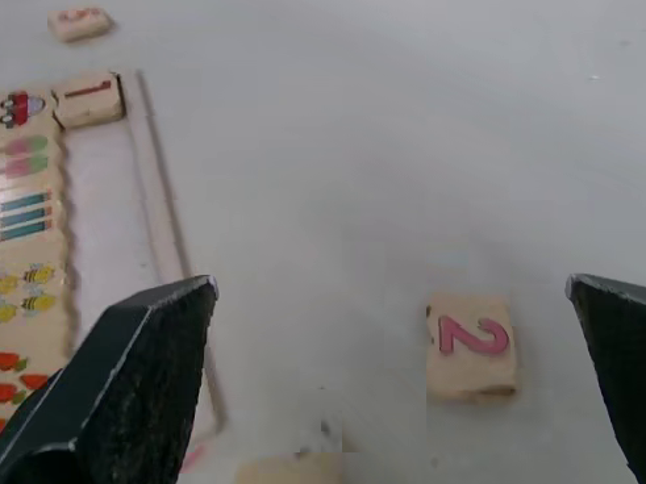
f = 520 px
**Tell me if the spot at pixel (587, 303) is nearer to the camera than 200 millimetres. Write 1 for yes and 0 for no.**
1

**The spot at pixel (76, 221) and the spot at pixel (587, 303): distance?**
183 millimetres

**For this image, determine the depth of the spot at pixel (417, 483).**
139 millimetres

